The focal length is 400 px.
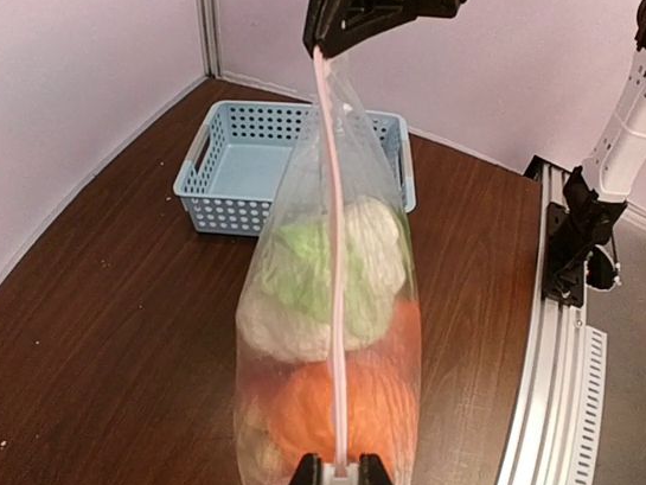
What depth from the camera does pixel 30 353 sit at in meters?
0.400

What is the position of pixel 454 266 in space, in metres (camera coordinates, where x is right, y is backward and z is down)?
(0.178, -0.519, 0.031)

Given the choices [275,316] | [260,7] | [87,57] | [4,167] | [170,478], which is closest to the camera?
[275,316]

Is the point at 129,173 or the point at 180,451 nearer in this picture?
the point at 180,451

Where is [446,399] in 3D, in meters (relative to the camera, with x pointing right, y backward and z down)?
(0.137, -0.405, 0.173)

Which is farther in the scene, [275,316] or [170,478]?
[170,478]

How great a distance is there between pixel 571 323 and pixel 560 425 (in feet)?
0.492

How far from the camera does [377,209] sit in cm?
18.8

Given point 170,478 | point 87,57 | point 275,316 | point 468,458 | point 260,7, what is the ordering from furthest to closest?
point 260,7, point 87,57, point 468,458, point 170,478, point 275,316

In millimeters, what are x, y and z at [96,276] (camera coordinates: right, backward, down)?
(-305, -478, 43)

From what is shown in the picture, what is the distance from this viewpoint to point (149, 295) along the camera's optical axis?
46.6cm

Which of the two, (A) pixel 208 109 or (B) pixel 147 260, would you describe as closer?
(B) pixel 147 260

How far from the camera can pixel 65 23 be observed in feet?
1.459

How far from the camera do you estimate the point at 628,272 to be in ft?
1.737

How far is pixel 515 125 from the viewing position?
64.7cm

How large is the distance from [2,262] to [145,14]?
0.475m

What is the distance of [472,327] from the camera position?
0.462 meters

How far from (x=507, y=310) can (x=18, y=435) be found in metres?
0.636

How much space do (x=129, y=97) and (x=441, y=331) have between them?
2.116 feet

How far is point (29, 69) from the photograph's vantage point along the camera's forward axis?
42.2 cm

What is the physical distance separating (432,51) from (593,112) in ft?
0.989

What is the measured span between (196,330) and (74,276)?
0.205 metres

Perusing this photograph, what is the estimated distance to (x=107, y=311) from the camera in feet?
1.469
